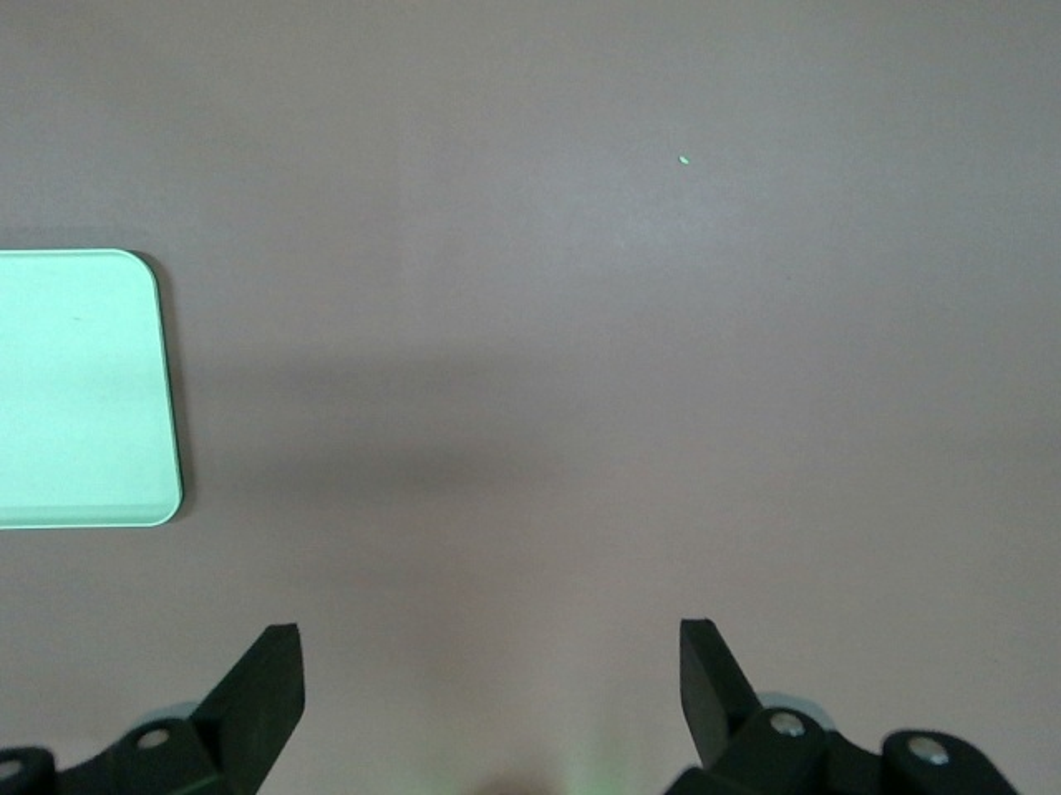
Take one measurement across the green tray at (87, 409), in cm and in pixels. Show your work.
Physical size ~ 26.9 cm
Edges: (90, 250), (90, 525)
Size in the image = 525 - 250 = 275 px
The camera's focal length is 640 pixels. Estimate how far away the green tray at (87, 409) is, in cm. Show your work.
Distance = focal length * physical size / size in the image = 640 * 26.9 / 275 = 62.6 cm
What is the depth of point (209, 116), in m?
0.56
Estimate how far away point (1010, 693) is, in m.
0.67
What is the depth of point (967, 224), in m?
0.58
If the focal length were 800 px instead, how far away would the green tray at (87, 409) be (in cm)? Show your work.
Distance = focal length * physical size / size in the image = 800 * 26.9 / 275 = 78.3 cm
